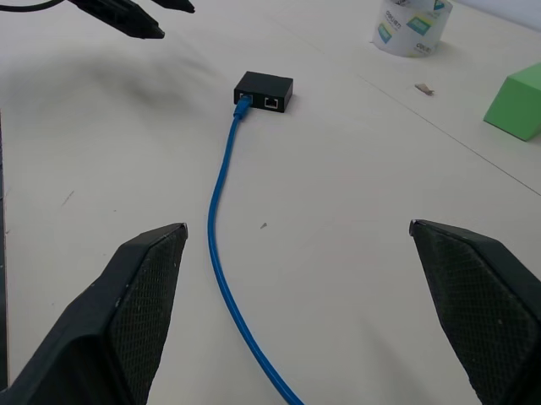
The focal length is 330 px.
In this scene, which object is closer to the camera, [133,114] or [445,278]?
[445,278]

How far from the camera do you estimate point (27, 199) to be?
0.781 ft

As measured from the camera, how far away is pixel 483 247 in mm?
74

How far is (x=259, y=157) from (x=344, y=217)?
8.8 cm

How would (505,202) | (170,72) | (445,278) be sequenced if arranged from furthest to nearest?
(170,72) > (505,202) > (445,278)

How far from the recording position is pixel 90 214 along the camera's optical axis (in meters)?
0.230

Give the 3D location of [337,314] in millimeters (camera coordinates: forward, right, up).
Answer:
(180, 39, -61)

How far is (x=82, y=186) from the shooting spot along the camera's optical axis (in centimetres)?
24.8

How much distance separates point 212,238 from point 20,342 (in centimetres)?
11.4

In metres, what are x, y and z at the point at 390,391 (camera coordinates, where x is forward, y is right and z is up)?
(0.151, 0.057, -0.086)

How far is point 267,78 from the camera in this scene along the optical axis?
0.342 meters

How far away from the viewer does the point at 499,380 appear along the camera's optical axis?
0.064m

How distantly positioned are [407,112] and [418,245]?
28.0 centimetres

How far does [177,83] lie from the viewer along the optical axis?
0.354 meters

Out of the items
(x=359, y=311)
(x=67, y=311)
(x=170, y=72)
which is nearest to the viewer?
(x=67, y=311)

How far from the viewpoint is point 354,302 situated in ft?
0.605

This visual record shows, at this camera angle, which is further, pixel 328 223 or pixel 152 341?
pixel 328 223

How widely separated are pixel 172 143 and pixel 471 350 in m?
0.259

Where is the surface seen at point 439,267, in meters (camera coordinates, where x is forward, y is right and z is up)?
(0.088, 0.046, -0.017)

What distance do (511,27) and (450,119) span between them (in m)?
0.373

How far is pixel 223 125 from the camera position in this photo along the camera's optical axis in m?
0.306

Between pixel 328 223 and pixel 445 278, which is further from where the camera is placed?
pixel 328 223

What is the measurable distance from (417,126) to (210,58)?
247 millimetres
